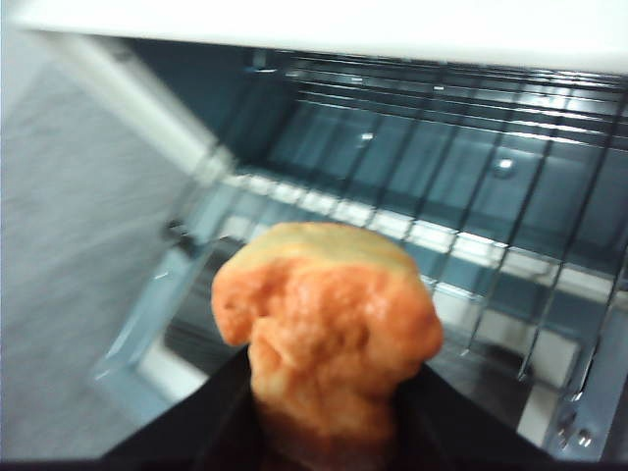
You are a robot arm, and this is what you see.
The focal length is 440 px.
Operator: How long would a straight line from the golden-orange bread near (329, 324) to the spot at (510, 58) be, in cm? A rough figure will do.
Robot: approx 7 centimeters
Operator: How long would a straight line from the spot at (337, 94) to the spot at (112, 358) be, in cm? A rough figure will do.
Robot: approx 28 centimeters
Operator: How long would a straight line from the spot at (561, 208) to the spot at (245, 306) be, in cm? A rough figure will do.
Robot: approx 22 centimeters
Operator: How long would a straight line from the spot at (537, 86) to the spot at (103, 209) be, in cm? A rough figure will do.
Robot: approx 41 centimeters
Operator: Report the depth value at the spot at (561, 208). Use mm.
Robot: The camera is 249 millimeters from the spot at (561, 208).
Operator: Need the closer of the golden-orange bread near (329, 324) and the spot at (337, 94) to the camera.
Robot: It looks like the golden-orange bread near (329, 324) is nearer.
